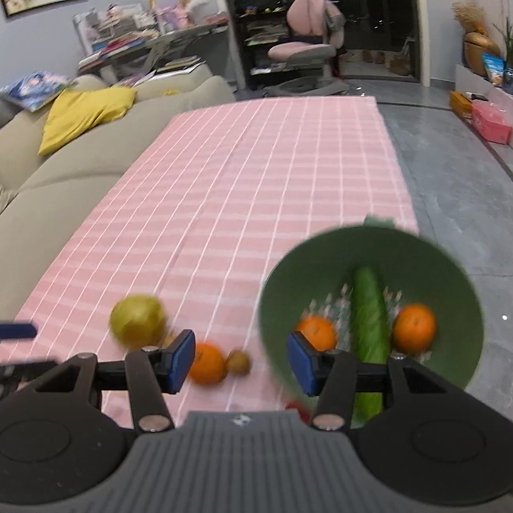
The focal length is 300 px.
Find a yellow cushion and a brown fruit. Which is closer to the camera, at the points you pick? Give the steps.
Yellow cushion: at (75, 111), depth ≈ 107.0 cm
Brown fruit: at (238, 362), depth ≈ 28.1 cm
Compare the depths: 28.1 < 107.0
Answer: brown fruit
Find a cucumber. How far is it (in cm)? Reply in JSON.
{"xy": [368, 317], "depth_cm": 25.6}
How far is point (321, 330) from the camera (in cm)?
26.6
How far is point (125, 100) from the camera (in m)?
1.143
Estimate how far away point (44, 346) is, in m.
0.365
